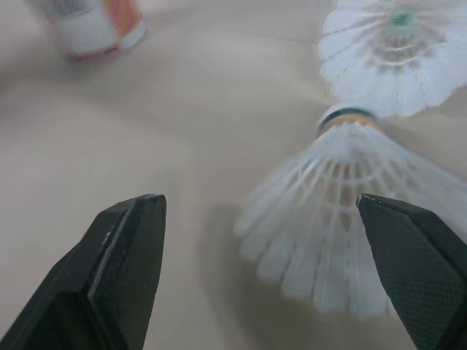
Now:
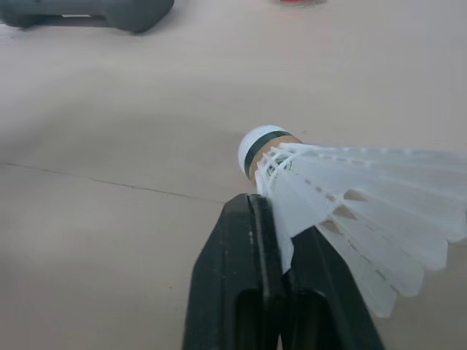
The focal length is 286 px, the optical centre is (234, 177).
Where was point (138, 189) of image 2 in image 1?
[263, 39]
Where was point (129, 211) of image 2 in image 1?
[258, 50]
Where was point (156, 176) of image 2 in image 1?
[277, 32]
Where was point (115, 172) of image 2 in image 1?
[245, 31]
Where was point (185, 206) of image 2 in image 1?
[300, 47]
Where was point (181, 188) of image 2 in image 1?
[296, 39]
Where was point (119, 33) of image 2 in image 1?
out of view
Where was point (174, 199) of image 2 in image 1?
[291, 44]
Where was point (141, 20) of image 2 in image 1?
out of view
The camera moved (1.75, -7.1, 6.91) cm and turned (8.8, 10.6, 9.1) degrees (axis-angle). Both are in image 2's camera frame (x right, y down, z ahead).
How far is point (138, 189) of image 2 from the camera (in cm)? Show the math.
Match in image 1: (263, 39)
Lens distortion: small
With the camera's turn undone = (263, 39) rotated by (-8.8, -10.6, -9.1) degrees = (192, 91)
Disparity in y = 91 - 189 = -98 px
Pixels from centre = 91 - 177 = -86 px
Depth = (focal length * move down - pixels from centre * move ahead) / disparity = (286 * (-7.1) - (-86) * 6.91) / (-98) = (-2030.6 - (-594.26)) / (-98) = -1436.34 / (-98) = 14.7 cm
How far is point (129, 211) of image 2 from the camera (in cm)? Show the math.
Match in image 1: (258, 50)
Lens distortion: small
With the camera's turn undone = (258, 50) rotated by (-8.8, -10.6, -9.1) degrees = (189, 101)
Disparity in y = 101 - 211 = -110 px
Pixels from centre = 101 - 177 = -76 px
Depth = (focal length * move down - pixels from centre * move ahead) / disparity = (286 * (-7.1) - (-76) * 6.91) / (-110) = (-2030.6 - (-525.16)) / (-110) = -1505.44 / (-110) = 13.7 cm
